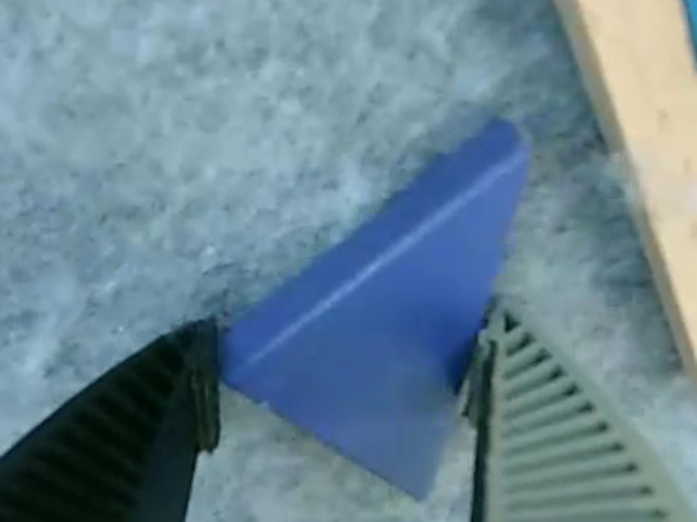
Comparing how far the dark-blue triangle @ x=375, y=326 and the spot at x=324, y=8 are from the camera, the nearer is the spot at x=324, y=8.
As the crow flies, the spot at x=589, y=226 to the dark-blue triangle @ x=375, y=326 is 3 cm.
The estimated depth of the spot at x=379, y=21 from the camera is 9 cm.
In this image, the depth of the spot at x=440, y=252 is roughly 11 cm.
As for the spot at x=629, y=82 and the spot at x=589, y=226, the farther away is the spot at x=589, y=226.
